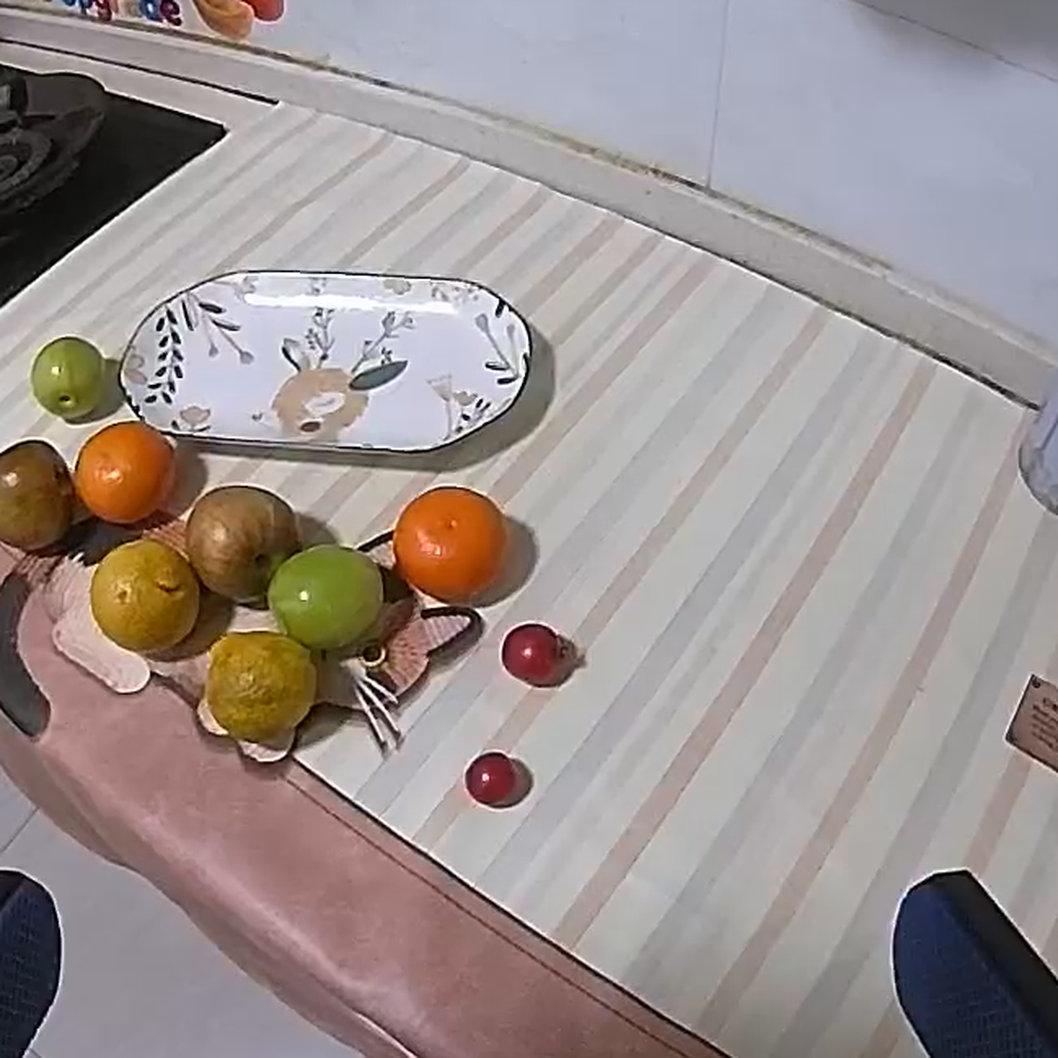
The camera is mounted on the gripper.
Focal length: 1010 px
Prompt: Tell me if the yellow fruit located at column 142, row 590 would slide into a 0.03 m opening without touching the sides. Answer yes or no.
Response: No.

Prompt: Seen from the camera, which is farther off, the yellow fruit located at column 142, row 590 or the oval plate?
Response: The oval plate.

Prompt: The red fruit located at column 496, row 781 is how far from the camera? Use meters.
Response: 0.489 m.

